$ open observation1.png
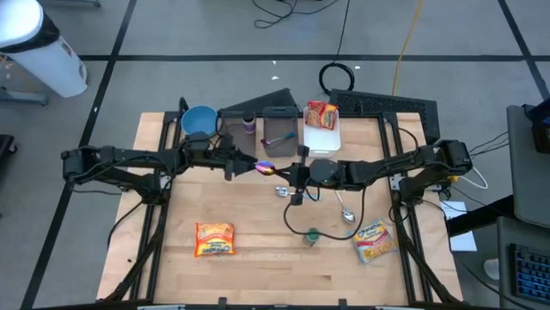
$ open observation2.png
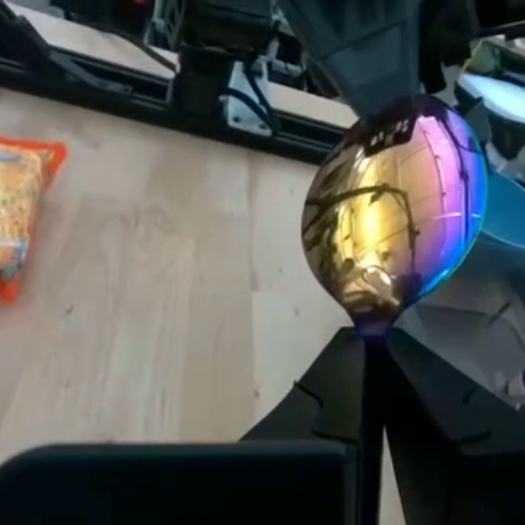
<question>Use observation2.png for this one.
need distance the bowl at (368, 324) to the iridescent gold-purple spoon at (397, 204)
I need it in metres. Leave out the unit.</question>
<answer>0.027</answer>
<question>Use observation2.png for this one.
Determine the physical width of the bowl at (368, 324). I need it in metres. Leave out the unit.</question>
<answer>0.051</answer>
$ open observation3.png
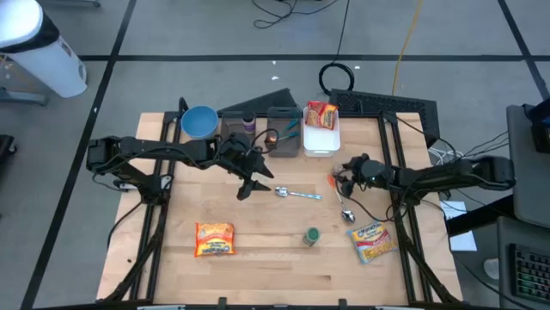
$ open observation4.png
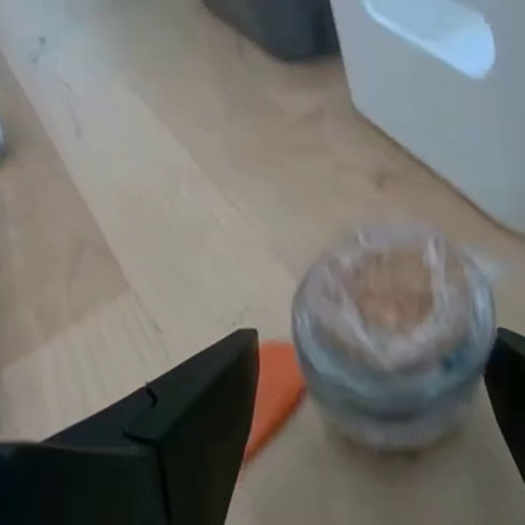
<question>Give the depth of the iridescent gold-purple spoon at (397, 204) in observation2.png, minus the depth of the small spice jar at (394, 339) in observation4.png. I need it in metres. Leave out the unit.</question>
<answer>0.022</answer>
